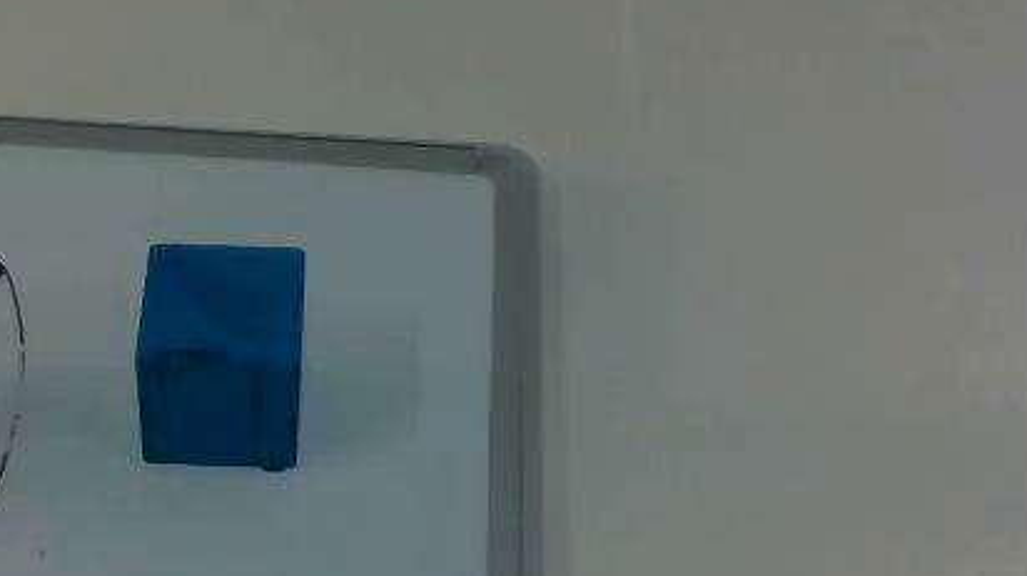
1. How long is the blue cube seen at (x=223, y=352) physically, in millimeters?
My estimate is 69 mm.
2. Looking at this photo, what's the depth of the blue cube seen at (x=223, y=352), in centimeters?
It's about 45 cm away.
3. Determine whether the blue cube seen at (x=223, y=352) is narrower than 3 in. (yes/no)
Yes
